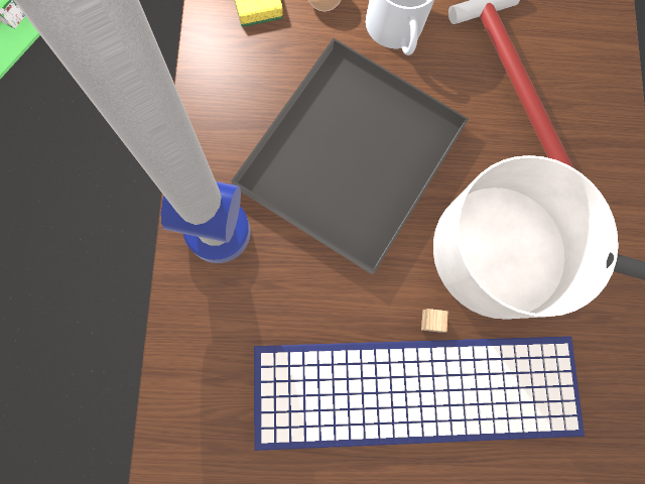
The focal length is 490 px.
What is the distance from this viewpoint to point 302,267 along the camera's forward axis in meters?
0.691

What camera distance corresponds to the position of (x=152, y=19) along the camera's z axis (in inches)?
68.65

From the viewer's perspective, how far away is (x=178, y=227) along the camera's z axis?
1.801 ft

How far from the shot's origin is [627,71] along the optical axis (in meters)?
0.783

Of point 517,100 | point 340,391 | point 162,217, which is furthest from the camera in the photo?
point 517,100

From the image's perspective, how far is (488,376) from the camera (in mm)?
658

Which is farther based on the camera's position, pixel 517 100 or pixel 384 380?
pixel 517 100

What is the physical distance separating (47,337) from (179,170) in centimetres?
136.7

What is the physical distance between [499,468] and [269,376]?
12.83 inches

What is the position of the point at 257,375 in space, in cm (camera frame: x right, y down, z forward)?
(-8.5, 17.4, 64.5)

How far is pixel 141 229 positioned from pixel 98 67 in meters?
1.418

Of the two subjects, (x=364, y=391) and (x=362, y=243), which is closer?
(x=364, y=391)

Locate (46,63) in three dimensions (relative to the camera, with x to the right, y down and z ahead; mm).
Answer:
(-941, -611, 1688)

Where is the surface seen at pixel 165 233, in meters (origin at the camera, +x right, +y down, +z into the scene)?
(-0.219, -0.012, 0.690)

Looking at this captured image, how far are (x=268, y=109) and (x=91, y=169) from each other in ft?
3.657

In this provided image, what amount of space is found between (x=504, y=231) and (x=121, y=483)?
52.08 inches

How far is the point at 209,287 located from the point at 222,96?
0.938 feet

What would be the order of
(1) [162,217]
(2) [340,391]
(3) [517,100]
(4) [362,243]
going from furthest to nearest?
(3) [517,100]
(4) [362,243]
(2) [340,391]
(1) [162,217]

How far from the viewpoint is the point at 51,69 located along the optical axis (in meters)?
1.685

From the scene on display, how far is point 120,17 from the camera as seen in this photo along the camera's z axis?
0.234 m

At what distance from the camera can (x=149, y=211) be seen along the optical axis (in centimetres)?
160.3

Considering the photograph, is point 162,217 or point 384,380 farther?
point 384,380

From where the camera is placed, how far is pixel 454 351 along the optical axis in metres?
0.662
